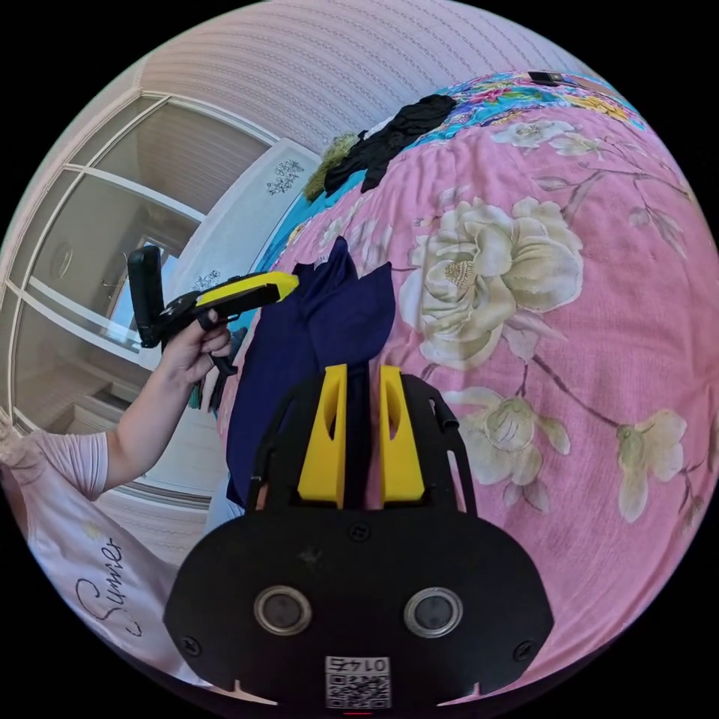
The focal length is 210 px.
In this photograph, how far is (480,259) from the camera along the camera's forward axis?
0.530 feet

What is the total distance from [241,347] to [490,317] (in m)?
0.847

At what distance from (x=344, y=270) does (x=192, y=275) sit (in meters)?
1.331

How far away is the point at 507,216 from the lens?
0.144m

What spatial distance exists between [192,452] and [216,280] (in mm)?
1299

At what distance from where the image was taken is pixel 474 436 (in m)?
0.123

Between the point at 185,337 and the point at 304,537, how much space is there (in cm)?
25.2

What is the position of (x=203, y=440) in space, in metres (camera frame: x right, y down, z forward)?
(-1.227, 0.565, 1.309)

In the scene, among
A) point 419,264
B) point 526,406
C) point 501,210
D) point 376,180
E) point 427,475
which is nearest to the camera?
point 427,475

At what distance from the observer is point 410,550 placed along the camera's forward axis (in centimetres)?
4.0

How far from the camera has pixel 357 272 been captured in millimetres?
318

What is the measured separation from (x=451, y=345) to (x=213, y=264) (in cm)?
152.5

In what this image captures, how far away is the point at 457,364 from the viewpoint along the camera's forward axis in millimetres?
153

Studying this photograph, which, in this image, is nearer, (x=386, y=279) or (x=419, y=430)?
(x=419, y=430)

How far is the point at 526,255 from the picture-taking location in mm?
126

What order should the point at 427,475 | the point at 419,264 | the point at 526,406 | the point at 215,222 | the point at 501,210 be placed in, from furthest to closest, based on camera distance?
the point at 215,222 → the point at 419,264 → the point at 501,210 → the point at 526,406 → the point at 427,475

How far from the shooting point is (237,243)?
1.135m

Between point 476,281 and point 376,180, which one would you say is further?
point 376,180

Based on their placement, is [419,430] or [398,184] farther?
[398,184]

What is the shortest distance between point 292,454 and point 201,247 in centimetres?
161.2

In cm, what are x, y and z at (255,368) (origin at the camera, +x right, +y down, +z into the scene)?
(-25.1, 0.2, 46.3)

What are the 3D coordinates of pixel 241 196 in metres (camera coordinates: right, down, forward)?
(-0.863, -1.237, 1.071)

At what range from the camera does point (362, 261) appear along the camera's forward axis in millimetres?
316
